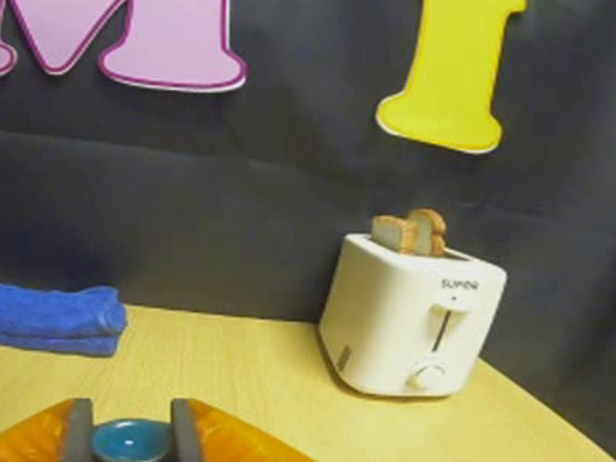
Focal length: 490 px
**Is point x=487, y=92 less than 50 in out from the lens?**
yep

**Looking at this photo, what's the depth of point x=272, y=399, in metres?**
0.393 m

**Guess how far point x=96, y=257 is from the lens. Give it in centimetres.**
53.5 cm

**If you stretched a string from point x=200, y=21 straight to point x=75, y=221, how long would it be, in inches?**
12.1 in

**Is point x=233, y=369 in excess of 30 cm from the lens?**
yep

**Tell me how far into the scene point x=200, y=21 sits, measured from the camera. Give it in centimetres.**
48.8 cm

